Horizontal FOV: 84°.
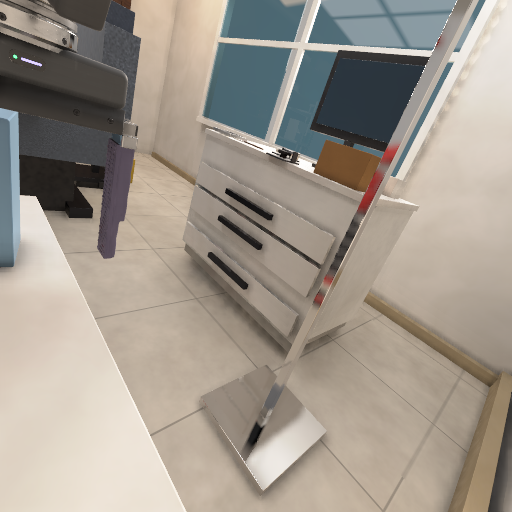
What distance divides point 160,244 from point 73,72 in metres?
1.981

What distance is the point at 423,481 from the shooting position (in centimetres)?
107.3

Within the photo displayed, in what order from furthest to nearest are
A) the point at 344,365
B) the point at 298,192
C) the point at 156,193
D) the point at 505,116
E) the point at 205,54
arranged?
the point at 205,54 > the point at 156,193 > the point at 505,116 > the point at 344,365 > the point at 298,192

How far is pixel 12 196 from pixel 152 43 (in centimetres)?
503.5

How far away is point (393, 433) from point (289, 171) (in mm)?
1234

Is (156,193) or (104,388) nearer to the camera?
(104,388)

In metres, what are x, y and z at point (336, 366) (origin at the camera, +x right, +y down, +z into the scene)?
(0.425, 0.583, 1.503)

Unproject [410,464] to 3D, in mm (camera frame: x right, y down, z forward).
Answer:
(608, 820, 1121)

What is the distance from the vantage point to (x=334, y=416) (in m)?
1.211

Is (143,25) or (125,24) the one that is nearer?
(125,24)

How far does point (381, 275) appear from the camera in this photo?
7.456 feet

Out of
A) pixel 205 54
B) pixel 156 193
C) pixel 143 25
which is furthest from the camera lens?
pixel 143 25

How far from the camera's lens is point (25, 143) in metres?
1.609

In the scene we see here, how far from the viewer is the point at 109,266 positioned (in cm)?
165.9

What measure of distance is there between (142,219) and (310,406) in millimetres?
1924

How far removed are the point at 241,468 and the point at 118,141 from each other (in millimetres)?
1026

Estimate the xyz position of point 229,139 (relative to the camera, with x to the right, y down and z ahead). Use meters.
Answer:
(-0.145, -0.638, 1.562)

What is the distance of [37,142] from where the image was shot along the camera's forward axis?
164.0 centimetres

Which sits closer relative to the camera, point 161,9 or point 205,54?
point 205,54

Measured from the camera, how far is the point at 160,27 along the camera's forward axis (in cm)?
409.5

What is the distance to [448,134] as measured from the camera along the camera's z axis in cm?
189.8

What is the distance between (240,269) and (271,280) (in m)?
0.211

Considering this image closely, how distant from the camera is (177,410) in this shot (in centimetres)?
101.8
